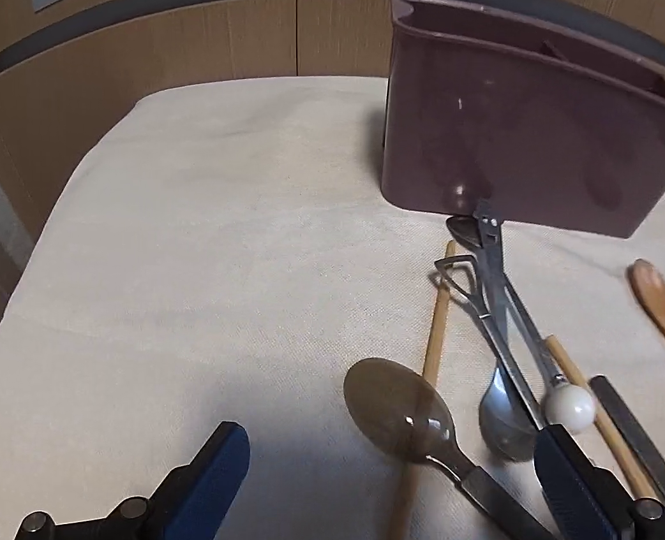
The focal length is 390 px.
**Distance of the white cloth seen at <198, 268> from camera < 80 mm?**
No.

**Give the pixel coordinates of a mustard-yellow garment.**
I can't answer that: there isn't a mustard-yellow garment in the photo.

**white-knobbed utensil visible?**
Yes.

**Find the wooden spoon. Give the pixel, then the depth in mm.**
<664, 319>, 161 mm

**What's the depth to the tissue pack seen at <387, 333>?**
I can't answer that: there isn't a tissue pack in the photo.

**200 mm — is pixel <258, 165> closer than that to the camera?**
No.

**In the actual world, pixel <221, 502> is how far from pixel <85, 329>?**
137 mm.

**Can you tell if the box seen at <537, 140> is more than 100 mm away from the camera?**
Yes.

